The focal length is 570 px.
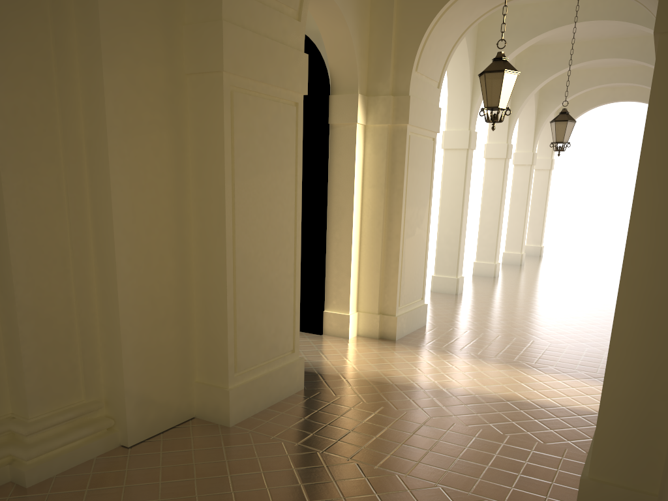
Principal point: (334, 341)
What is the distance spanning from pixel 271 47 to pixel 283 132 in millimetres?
843

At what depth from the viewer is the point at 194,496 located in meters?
4.83

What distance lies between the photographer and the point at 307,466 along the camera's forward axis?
213 inches

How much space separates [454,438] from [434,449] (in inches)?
15.4

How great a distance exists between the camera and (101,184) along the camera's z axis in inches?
199

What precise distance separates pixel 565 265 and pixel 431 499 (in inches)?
742

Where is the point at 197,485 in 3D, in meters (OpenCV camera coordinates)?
(-1.19, 1.26, 5.00)

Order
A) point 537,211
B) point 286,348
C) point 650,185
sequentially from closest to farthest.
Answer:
point 650,185, point 286,348, point 537,211

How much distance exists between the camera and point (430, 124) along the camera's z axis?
32.6ft

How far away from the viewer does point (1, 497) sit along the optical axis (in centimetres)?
471

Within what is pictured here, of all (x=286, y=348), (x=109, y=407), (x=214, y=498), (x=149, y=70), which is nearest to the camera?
(x=214, y=498)

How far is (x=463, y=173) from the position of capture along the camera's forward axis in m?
14.0

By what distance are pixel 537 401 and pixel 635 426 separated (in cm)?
308

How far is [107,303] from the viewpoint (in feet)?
17.5

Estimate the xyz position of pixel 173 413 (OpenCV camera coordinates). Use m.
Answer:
(-1.73, 0.78, 6.13)

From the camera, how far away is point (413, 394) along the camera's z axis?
738 centimetres

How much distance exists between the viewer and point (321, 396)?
723 cm

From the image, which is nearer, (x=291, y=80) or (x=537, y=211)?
(x=291, y=80)

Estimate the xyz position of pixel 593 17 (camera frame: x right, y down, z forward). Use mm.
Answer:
(5470, -6811, 12020)

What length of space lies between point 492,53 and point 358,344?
8.19 meters

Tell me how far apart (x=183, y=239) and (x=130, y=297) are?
0.88 m

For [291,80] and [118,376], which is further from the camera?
[291,80]

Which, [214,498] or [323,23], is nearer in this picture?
[214,498]
